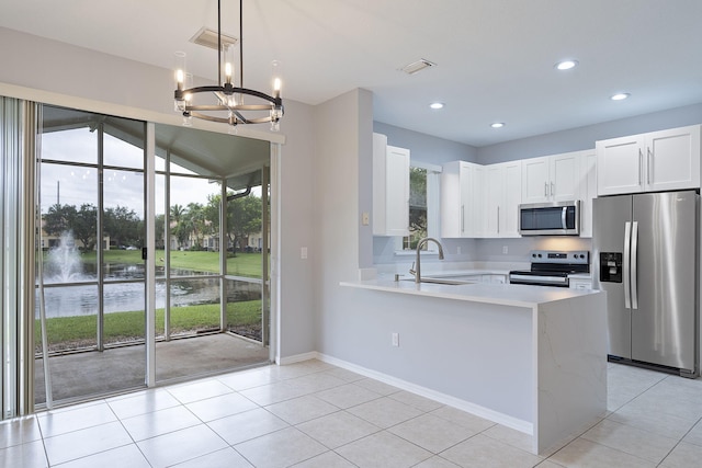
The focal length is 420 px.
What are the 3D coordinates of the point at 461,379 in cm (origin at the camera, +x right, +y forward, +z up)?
(83, 314, -110)

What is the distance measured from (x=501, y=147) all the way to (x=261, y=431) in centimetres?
517

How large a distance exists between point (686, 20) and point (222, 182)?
403cm

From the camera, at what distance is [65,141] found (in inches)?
127

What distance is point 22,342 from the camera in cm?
289

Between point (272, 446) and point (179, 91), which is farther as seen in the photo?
point (272, 446)

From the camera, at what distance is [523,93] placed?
4.12 m

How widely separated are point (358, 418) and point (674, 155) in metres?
3.90

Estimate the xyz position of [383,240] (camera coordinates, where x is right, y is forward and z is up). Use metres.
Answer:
(0.39, 5.07, -0.08)

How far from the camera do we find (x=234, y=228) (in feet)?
14.8

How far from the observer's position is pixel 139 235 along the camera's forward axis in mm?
3557

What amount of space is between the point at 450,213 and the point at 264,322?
2.90m

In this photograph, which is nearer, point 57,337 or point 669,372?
point 57,337

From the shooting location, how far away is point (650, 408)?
3.13 m

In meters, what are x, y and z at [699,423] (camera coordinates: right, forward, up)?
(2.39, 2.86, -1.30)

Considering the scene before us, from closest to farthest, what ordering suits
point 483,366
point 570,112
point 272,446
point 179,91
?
point 179,91, point 272,446, point 483,366, point 570,112

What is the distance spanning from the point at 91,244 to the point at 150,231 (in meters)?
0.44

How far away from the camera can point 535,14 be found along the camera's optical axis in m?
2.68

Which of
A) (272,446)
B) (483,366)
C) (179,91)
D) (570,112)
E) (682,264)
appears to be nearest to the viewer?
(179,91)

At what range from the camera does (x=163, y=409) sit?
3.11m

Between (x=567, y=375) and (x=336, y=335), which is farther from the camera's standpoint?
(x=336, y=335)

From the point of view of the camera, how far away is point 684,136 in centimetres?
403

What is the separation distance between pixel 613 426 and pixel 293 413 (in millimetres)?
2207
